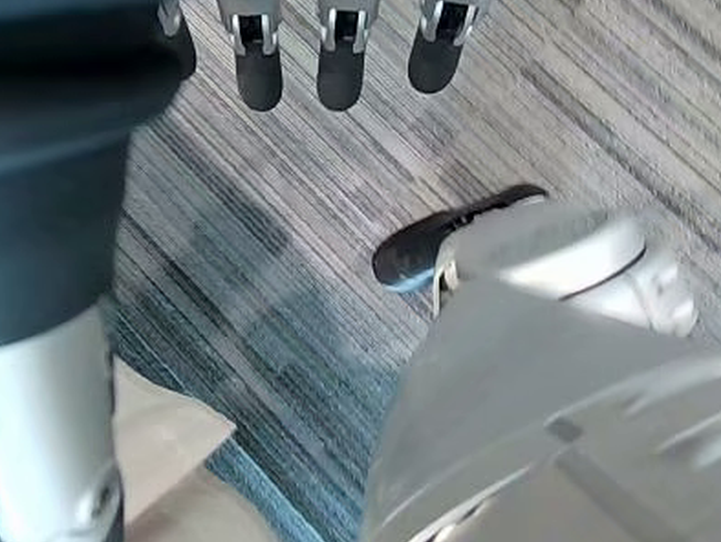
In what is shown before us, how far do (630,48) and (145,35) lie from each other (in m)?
0.58

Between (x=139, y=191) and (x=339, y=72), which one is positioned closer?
(x=339, y=72)

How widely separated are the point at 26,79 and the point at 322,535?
0.71 metres

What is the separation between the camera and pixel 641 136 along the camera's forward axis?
0.55 metres

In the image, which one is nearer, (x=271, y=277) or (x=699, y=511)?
(x=699, y=511)

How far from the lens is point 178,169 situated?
62.0 centimetres

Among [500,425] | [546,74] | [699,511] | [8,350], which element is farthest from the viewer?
[546,74]

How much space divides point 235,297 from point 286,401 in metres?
0.14

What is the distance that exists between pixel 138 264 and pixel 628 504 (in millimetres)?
630

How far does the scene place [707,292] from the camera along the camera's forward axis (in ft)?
1.86

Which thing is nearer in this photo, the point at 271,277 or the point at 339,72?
the point at 339,72

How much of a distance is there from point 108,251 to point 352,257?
1.774 feet

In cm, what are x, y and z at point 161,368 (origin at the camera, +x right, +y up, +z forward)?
(-24.8, -12.2, 67.7)

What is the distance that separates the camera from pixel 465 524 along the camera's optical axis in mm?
131

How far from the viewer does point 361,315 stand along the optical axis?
0.62 m

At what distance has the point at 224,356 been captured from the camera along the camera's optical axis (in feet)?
2.15

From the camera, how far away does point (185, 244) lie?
63.7 centimetres

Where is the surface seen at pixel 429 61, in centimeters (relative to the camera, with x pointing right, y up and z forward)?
(2.1, 6.6, 17.2)

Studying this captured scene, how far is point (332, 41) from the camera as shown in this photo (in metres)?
0.17

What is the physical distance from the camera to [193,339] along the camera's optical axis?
66.0 cm

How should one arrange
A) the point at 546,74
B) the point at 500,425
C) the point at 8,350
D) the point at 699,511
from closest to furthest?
the point at 8,350
the point at 699,511
the point at 500,425
the point at 546,74

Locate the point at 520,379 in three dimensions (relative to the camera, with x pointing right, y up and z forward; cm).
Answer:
(4.8, -3.3, 17.4)

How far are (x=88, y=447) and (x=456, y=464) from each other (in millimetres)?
99
